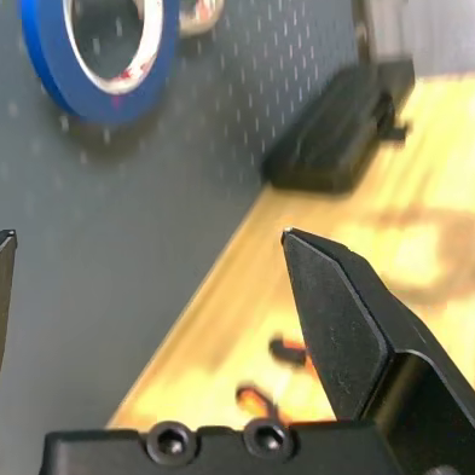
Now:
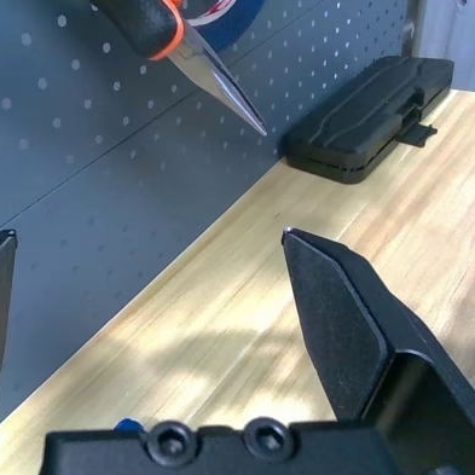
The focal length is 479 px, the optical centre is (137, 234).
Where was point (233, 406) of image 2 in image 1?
hidden
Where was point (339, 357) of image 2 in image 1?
on the gripper
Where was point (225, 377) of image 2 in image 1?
hidden
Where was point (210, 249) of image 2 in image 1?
[217, 293]
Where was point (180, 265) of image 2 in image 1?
[190, 316]
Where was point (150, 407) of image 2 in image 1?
out of view
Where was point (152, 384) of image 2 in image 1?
hidden
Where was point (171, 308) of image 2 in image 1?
[189, 364]
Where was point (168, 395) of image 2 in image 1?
hidden
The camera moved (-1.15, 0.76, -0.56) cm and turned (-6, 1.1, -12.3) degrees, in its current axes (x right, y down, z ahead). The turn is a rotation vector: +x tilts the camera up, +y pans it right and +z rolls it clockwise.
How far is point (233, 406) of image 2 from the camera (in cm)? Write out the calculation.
Match in image 1: hidden, so can't triangulate
Depth by eye ≈ 31.3 cm
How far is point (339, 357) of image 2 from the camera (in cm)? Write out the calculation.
Match in image 1: it moves with the camera, so can't triangulate
Depth by eye ≈ 9.9 cm
